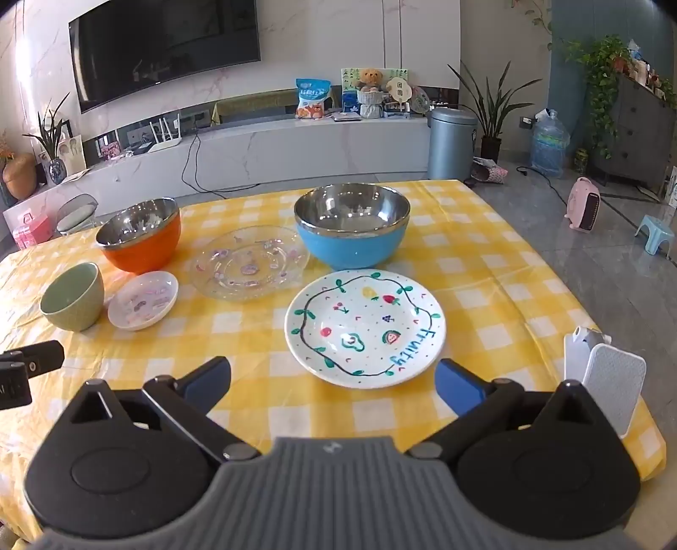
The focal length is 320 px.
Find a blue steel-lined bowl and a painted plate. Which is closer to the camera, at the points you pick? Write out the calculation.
Blue steel-lined bowl: pixel (360, 220), depth ≈ 36.4 cm
Painted plate: pixel (367, 329), depth ≈ 28.3 cm
Comparison: 28.3 < 36.4
Closer to the camera: painted plate
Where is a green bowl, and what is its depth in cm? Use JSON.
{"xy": [83, 281], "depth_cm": 31.8}
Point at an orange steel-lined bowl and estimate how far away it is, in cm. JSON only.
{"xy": [139, 239], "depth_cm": 32.2}
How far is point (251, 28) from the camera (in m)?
1.218
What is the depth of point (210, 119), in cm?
159.7
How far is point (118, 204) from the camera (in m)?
1.576
